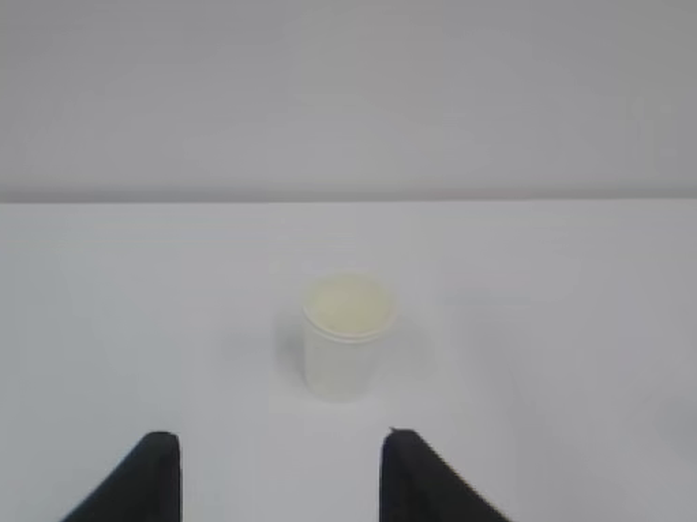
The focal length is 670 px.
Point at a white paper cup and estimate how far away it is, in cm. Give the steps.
Position in the image: (348, 310)
Edge pixels: (349, 274), (349, 400)
Size in pixels = 400 − 274 = 126 px
Physical size ≈ 9.9 cm
Depth = focal length × physical size / size in pixels = 670 × 9.9 / 126 = 52.6 cm
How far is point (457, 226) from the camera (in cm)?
73.3
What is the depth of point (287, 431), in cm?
50.4
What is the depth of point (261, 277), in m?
0.65
